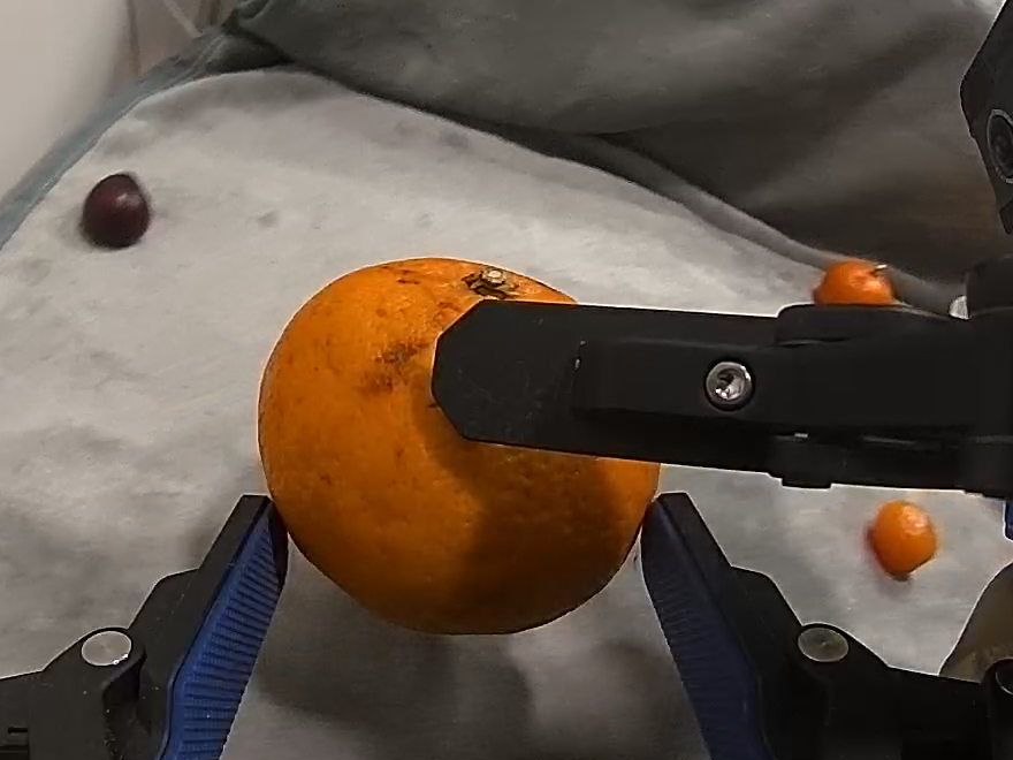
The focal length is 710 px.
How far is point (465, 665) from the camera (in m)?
0.151
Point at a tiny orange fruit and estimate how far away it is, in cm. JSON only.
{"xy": [904, 537], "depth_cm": 21.3}
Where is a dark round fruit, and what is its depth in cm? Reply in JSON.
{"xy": [117, 210], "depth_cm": 20.6}
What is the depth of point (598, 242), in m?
0.305
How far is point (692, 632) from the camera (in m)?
0.092
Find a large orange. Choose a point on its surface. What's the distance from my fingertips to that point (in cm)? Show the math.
Where the fingertips would meet: at (464, 507), depth ≈ 13.1 cm
Large orange: at (443, 532), depth ≈ 9.8 cm
Forward = object depth - fingertip depth = 9.8 - 13.1 = -3.3 cm
Right of the fingertips ≈ -0.3 cm
Down from the fingertips ≈ -0.5 cm
Total distance = √(forward² + right² + down²) = √((-3.3)² + (-0.3)² + (-0.5)²) = 3.4 cm
